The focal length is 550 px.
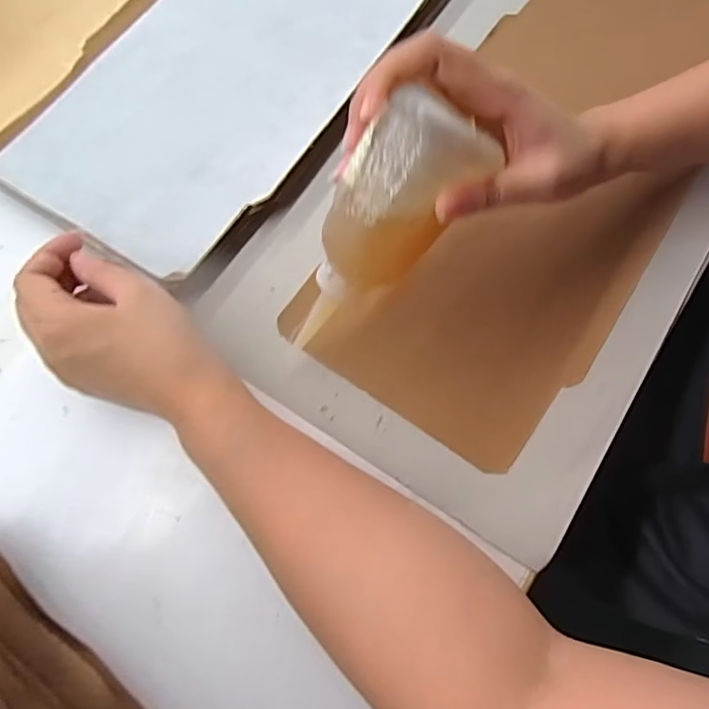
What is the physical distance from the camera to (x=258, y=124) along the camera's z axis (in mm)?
387

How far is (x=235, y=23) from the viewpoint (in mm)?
399

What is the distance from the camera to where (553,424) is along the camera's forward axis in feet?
1.039

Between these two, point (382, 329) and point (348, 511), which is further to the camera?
point (382, 329)

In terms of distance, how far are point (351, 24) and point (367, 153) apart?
0.212m

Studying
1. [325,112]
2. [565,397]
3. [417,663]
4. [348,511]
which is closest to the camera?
[417,663]

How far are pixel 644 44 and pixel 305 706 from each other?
0.545 meters

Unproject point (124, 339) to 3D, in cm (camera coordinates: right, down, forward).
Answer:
(-11.5, -1.0, 31.6)

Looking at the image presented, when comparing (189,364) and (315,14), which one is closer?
(189,364)

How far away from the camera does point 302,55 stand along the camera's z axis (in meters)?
0.394

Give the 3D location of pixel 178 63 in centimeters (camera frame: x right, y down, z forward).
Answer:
(-11.8, -20.5, 39.4)

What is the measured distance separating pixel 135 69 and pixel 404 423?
30.5 centimetres

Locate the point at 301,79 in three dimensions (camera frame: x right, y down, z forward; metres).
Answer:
(-0.035, -0.200, 0.392)

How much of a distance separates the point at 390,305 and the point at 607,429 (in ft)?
0.504

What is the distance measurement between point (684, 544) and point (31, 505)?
1.437 feet

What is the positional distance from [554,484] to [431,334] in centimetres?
11.8

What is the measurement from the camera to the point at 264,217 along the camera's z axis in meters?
0.377

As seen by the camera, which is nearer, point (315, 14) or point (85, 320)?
point (85, 320)

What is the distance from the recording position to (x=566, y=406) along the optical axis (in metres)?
0.317

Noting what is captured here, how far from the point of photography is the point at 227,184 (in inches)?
14.89

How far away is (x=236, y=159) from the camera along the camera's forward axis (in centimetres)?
38.1

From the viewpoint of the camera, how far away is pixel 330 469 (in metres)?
0.307

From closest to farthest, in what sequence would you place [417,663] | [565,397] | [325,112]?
[417,663]
[565,397]
[325,112]
